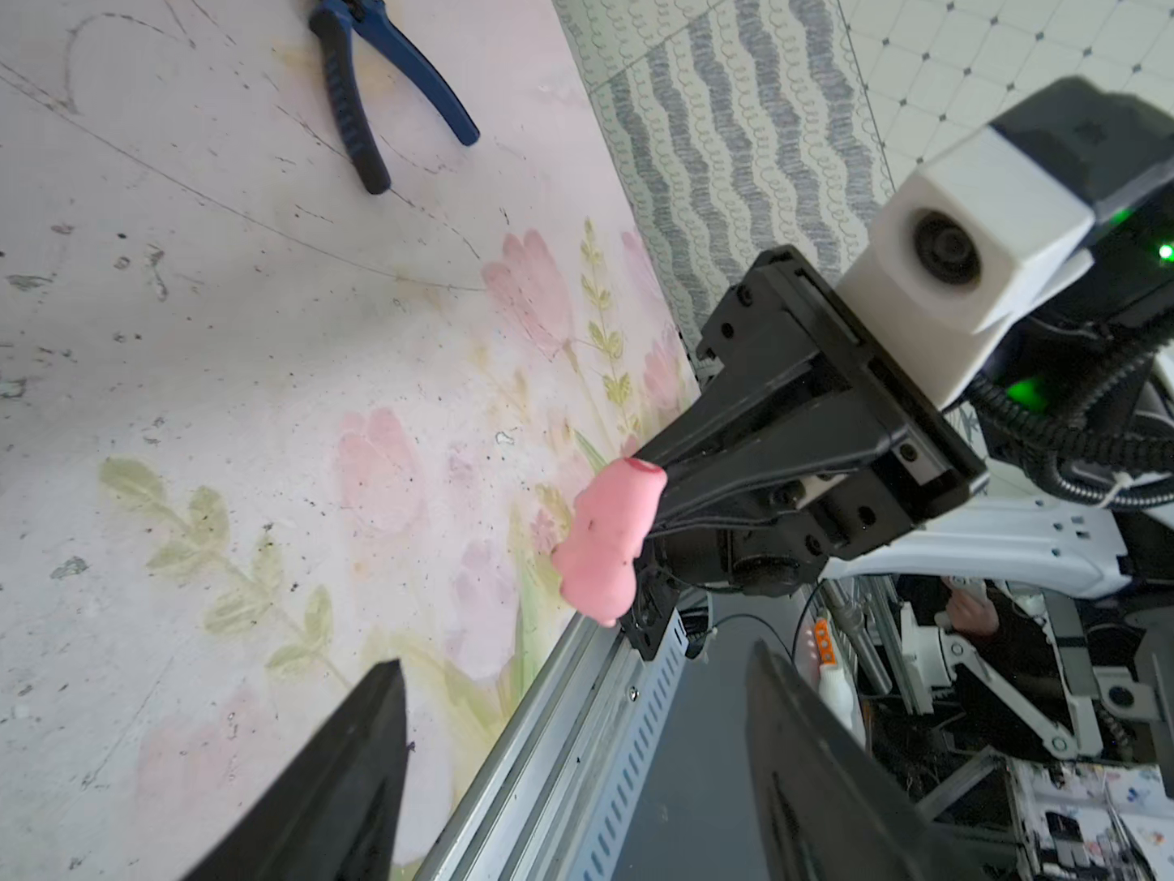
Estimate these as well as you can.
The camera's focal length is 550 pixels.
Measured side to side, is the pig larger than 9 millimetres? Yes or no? yes
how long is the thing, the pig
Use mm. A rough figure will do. 44 millimetres
